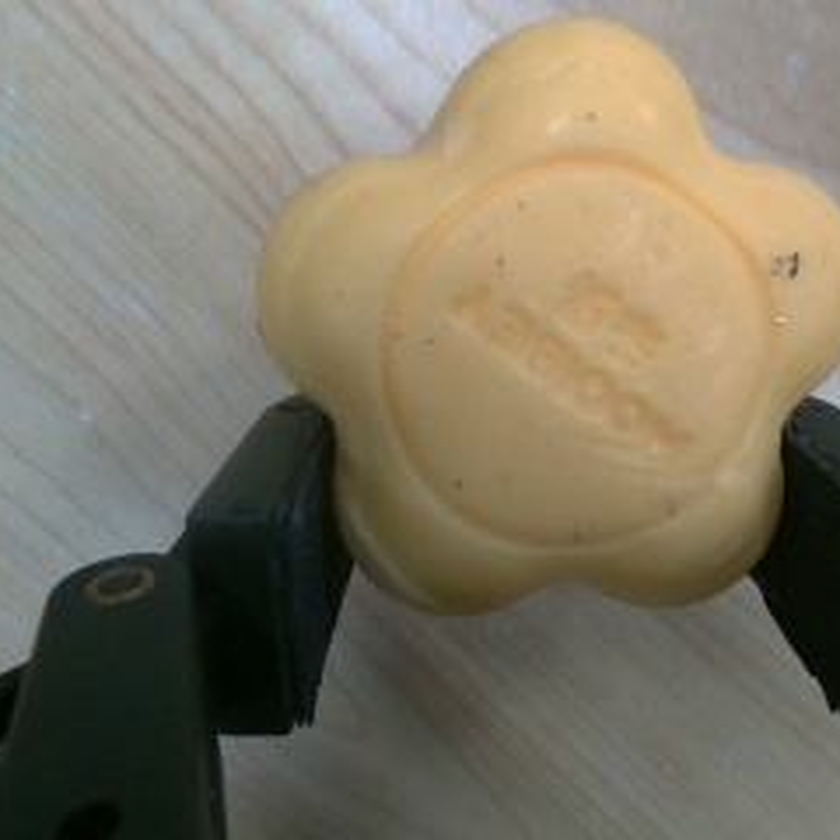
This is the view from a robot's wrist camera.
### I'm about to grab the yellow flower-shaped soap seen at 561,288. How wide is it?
About 54 millimetres.

